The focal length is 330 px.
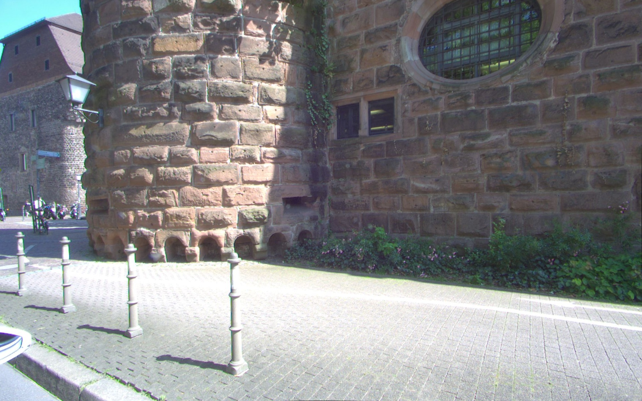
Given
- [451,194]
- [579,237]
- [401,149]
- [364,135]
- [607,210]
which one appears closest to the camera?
[579,237]

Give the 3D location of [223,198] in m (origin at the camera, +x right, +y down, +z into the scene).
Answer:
(-2.03, -0.16, 6.83)

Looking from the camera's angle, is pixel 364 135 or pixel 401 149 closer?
pixel 401 149

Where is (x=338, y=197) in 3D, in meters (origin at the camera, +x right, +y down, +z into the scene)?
(0.42, -0.22, 8.00)

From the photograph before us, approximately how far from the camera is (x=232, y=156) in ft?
22.4

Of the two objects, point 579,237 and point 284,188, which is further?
point 284,188

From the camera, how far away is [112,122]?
7097mm

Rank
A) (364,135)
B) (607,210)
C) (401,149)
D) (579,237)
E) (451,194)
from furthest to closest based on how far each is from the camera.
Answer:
(364,135)
(401,149)
(451,194)
(607,210)
(579,237)

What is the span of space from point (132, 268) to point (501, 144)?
24.4 ft

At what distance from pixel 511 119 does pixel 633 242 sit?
2683 mm

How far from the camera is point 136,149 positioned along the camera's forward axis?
22.6ft

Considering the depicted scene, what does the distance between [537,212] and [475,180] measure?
1180mm

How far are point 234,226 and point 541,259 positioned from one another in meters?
5.57

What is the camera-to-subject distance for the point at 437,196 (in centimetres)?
686

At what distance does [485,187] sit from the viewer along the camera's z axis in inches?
251

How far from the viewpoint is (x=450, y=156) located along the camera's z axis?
6671mm

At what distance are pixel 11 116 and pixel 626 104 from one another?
55.4 m

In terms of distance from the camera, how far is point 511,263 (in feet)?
16.8

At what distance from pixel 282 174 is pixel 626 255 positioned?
6.24 m

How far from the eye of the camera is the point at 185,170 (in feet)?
21.9

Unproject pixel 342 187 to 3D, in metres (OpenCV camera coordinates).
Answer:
(0.50, -0.44, 7.90)

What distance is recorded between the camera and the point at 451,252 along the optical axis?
19.8 ft

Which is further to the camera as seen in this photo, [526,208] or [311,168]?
[311,168]
